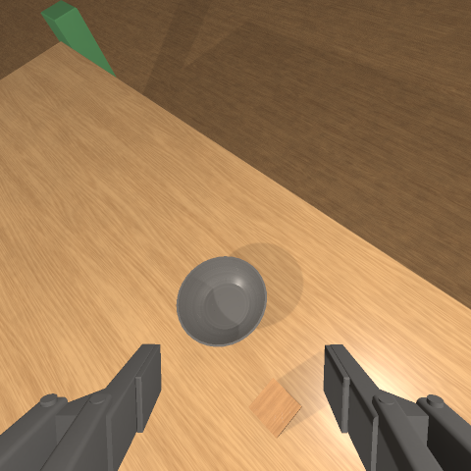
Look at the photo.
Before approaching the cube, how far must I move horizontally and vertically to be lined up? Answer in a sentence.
To aim the arm at the cube, jog it 0.038m to the right and 0.167m down.
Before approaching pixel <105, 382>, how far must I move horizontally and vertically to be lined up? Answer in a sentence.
To aim the arm at pixel <105, 382>, jog it 0.203m to the left and 0.189m down.
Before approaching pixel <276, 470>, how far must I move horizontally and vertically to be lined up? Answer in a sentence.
To aim the arm at pixel <276, 470>, jog it 0.040m to the right and 0.247m down.
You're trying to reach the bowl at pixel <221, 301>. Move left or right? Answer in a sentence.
Horizontally, the bowl is offset from the gripper to the left.
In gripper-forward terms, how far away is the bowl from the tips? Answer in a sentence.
The bowl lies ahead of the gripper tips, along the gripper axis, by 0.341m.
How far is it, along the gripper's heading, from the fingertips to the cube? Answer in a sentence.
The fingertips would draw level with the cube after a forward move of 0.215m.
